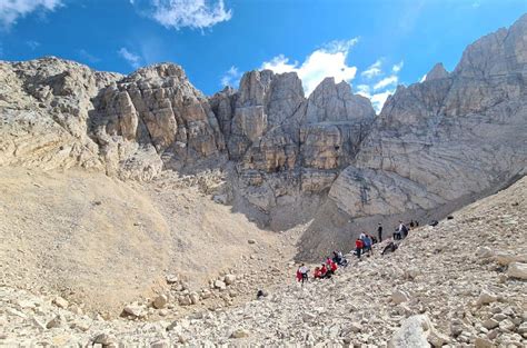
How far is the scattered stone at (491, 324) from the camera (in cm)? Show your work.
Opposite edges: (482, 325), (498, 322)
Actual size ≈ 34.2 cm
Apparent size = sqrt((498 - 482)^2 + (325 - 322)^2) = 16 px
Focal length ≈ 310 px
Depth = focal length * actual size / apparent size = 310 * 34.2 / 16 = 662.6 cm
